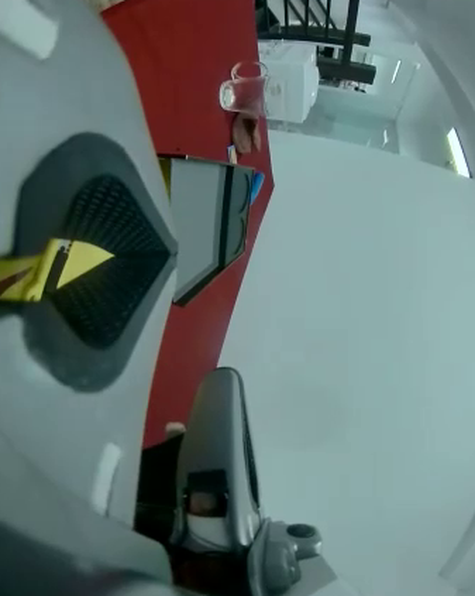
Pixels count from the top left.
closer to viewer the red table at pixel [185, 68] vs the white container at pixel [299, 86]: the red table
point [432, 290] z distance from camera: 0.517 meters
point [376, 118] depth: 1.297 meters
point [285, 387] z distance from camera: 0.594 meters
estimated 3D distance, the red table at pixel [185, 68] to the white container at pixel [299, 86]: 0.533 meters
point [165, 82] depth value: 0.168 meters
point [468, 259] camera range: 0.485 meters
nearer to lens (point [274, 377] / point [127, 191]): point [127, 191]
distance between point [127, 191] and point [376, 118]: 2.463 meters
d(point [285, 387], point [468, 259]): 0.798 meters
